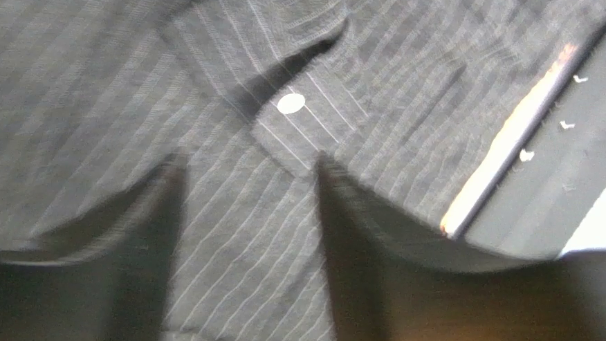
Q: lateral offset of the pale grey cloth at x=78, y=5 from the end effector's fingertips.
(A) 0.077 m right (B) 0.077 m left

(B)

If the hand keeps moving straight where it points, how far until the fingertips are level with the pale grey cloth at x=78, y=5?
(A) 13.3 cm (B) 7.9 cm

(B)

